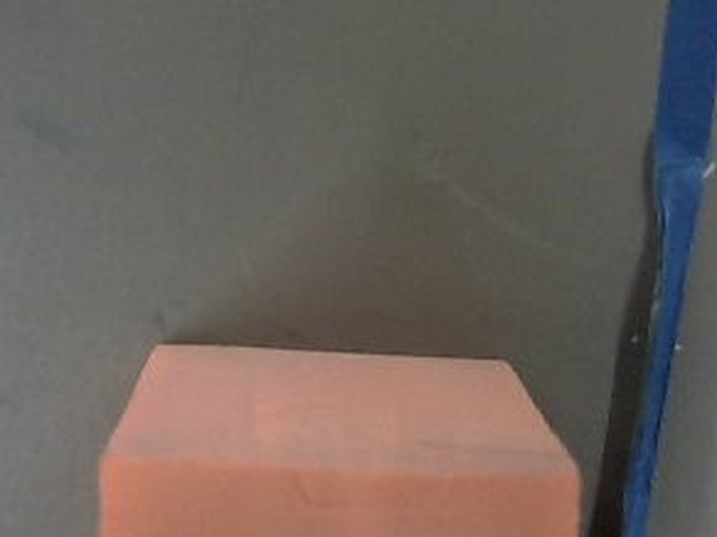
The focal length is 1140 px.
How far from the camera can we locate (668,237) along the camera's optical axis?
20.0 cm

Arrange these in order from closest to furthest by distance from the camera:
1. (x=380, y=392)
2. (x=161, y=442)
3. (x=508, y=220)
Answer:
1. (x=161, y=442)
2. (x=380, y=392)
3. (x=508, y=220)

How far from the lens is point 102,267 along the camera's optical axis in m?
0.196

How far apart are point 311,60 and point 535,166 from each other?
0.138 ft

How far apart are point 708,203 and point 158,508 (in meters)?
0.110

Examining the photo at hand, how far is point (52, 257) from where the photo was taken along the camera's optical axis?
0.640ft

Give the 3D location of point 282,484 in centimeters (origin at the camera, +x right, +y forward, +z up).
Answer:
(-1.0, 14.2, -2.7)

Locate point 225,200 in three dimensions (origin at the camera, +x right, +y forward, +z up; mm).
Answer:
(-23, 195, 12)

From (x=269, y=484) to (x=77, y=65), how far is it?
85 mm

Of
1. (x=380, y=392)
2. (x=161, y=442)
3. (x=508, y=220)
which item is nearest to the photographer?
(x=161, y=442)

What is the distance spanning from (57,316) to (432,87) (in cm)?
7.6

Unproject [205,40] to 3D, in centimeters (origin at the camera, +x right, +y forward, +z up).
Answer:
(-2.6, 19.0, 3.8)

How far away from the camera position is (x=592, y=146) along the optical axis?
7.73 inches

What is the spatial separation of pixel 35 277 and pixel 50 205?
13mm

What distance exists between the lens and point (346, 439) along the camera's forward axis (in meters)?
0.152

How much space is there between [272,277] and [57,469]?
0.170 feet

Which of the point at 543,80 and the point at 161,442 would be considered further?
the point at 543,80

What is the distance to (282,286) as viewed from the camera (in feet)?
0.649

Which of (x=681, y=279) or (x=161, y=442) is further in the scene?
(x=681, y=279)

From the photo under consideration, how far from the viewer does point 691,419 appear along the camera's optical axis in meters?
0.206

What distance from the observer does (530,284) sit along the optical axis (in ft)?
0.656

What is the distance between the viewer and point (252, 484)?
142 millimetres
